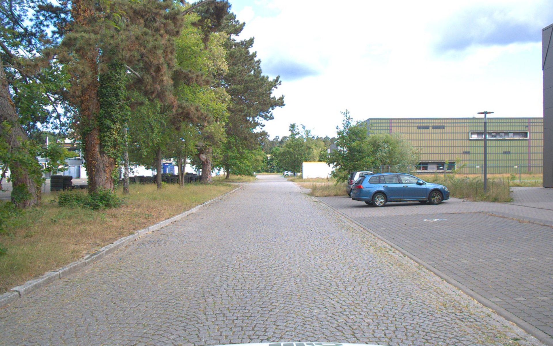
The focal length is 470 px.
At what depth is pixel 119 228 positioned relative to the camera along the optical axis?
11.5 meters

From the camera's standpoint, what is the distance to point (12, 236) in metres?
10.0

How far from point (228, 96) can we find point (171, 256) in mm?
26128

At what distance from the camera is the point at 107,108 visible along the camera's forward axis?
15.3 meters

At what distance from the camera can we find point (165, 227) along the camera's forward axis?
1384cm

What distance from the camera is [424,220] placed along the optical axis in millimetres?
15340

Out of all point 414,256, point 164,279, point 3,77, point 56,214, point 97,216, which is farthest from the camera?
point 3,77

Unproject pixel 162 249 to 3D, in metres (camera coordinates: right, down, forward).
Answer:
(-2.50, 1.59, 9.81)

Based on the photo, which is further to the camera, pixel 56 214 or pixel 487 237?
pixel 56 214

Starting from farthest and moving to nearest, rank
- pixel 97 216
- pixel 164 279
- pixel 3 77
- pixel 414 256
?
pixel 3 77 → pixel 97 216 → pixel 414 256 → pixel 164 279

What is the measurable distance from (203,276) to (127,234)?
4820mm

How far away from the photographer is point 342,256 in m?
8.73

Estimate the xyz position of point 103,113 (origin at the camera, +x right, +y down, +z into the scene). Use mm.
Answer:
(-5819, -1770, 15251)

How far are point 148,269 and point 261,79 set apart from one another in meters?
29.6

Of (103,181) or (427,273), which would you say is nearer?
(427,273)

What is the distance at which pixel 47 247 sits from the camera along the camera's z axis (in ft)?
28.7

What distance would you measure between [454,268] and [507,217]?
8.45m

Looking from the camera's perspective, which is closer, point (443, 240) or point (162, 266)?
point (162, 266)

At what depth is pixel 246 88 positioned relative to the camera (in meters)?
35.7

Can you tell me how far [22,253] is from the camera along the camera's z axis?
7.89 m

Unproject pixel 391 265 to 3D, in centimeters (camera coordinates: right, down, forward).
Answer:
(188, 155, 790)

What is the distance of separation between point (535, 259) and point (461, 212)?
8.80m

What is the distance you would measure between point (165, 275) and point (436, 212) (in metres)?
12.7
